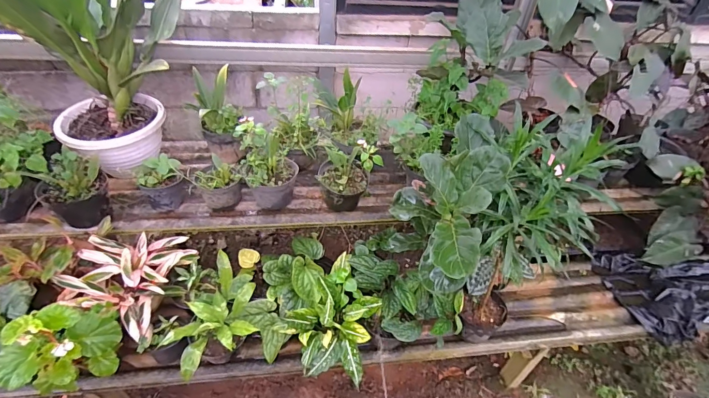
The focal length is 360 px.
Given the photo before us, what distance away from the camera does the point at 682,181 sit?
1454 millimetres

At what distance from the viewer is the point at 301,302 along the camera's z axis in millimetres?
1184

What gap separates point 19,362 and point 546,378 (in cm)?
189.5

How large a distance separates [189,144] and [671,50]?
7.236 ft

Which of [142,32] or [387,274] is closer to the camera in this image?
[387,274]

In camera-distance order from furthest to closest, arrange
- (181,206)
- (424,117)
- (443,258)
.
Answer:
(424,117)
(181,206)
(443,258)

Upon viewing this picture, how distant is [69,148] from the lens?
107.5 cm

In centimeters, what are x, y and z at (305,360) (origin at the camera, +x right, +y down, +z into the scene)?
(-13.9, 46.3, 104.1)

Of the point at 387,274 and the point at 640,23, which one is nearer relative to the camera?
the point at 387,274

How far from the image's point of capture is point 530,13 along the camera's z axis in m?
1.478

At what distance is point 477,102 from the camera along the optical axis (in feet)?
4.497

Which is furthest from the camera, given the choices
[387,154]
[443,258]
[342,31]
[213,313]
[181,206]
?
[342,31]

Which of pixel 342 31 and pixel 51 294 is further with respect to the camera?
pixel 342 31

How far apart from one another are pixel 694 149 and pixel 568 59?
692 mm

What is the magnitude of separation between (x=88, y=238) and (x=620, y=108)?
2.276 m

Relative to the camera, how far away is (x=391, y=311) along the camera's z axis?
108.6cm

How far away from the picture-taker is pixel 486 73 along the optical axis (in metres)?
1.188

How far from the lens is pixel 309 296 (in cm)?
115.5

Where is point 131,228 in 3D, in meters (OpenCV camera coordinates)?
(-0.727, 0.097, 1.182)

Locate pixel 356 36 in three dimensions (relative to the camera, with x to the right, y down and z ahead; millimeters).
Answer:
(11, -795, 1779)

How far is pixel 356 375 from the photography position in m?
1.049

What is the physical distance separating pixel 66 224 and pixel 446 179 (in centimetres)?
115.1

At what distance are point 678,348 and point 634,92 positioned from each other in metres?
1.464
